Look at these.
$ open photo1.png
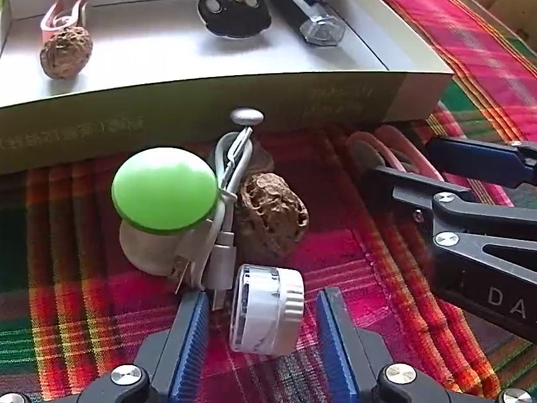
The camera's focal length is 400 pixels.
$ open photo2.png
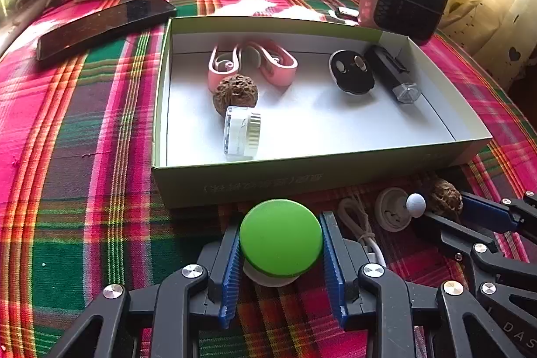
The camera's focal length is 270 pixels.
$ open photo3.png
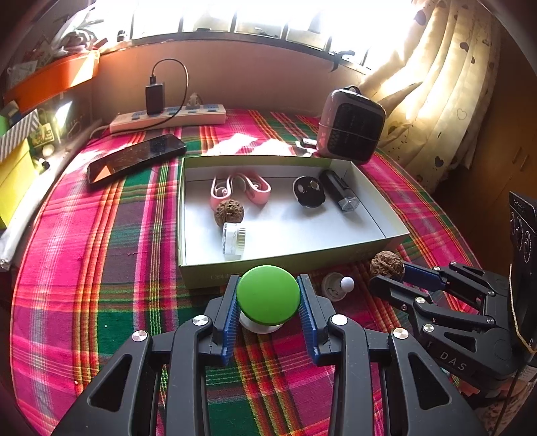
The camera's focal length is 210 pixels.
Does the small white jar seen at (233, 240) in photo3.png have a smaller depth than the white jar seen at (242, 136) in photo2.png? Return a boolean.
false
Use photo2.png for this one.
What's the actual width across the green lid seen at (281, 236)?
about 32 millimeters
